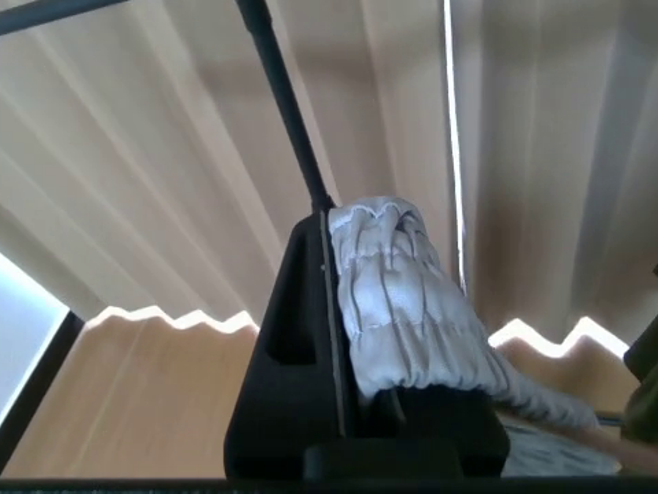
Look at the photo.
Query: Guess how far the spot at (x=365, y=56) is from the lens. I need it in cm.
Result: 60.7 centimeters.
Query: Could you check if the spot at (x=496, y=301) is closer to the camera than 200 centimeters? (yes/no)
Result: Yes.
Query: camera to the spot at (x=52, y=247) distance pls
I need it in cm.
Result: 121.5 centimeters.
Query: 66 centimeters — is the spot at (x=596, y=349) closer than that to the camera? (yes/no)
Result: No.
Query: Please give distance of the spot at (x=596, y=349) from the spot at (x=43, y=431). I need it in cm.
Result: 164.0 centimeters.
